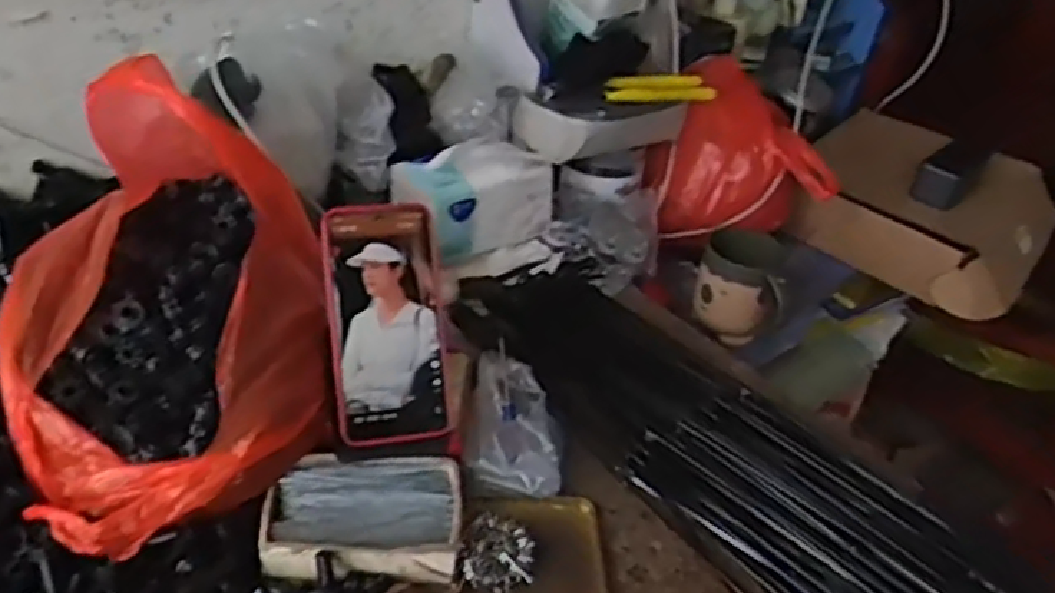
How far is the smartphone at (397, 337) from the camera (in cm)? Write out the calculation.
Edge pixels: (377, 205), (400, 443)
Physical size parallel to the image plane ~ 16.6 cm
Size in pixels = sqrt((400 - 377)**2 + (443 - 205)**2) = 239 px
Focal length ~ 860 px
Depth = focal length * physical size / size in pixels = 860 * 16.6 / 239 = 59.7 cm
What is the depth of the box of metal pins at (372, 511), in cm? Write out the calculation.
Edge pixels: (261, 517), (460, 524)
Physical size parallel to the image plane ~ 13.7 cm
Size in pixels = sqrt((460 - 261)**2 + (524 - 517)**2) = 199 px
Depth = focal length * physical size / size in pixels = 860 * 13.7 / 199 = 59.2 cm
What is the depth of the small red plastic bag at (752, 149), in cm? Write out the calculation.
Edge pixels: (644, 183), (838, 183)
Physical size parallel to the image plane ~ 22.7 cm
Size in pixels = 838 - 644 = 194 px
Depth = focal length * physical size / size in pixels = 860 * 22.7 / 194 = 100.6 cm
